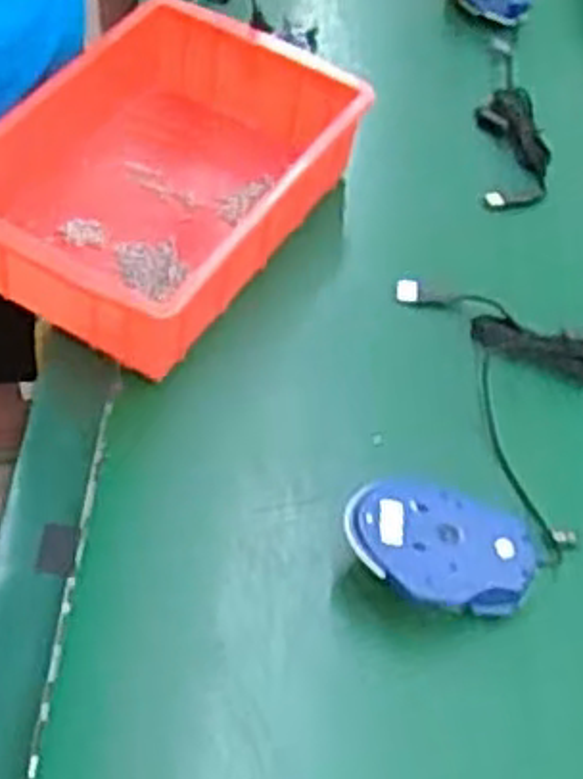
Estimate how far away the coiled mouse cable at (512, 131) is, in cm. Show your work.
Edge pixels: (501, 36), (516, 209)
Physical size ≈ 14.7 cm
Size in pixels = sqrt((516 - 501)^2 + (209 - 36)^2) = 174 px
Focal length ≈ 1180 px
Distance from the camera = focal length * physical size / size in pixels = 1180 * 14.7 / 174 = 99.7 cm
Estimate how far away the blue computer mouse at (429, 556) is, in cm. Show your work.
Edge pixels: (346, 506), (529, 587)
Physical size ≈ 12.1 cm
Size in pixels = sqrt((529 - 346)^2 + (587 - 506)^2) = 200 px
Distance from the camera = focal length * physical size / size in pixels = 1180 * 12.1 / 200 = 71.4 cm
